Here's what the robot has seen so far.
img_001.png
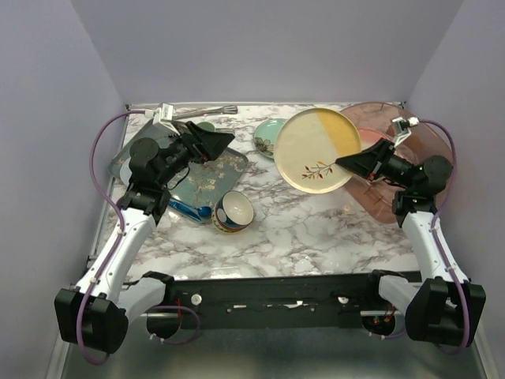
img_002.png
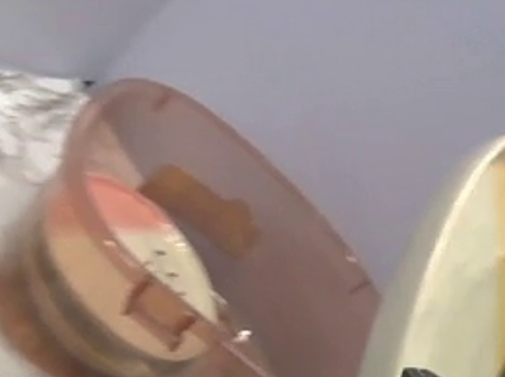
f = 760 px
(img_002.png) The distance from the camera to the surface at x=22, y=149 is seven hundred eighty-seven millimetres.
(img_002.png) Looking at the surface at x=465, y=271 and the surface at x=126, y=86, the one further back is the surface at x=126, y=86.
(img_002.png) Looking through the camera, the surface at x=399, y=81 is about eight hundred fifty-three millimetres away.
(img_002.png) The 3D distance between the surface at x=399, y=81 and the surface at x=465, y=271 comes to five hundred seventy-two millimetres.
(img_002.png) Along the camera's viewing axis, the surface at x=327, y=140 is eight hundred ninety-two millimetres out.
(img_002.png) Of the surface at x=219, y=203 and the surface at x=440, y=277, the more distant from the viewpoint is the surface at x=219, y=203.
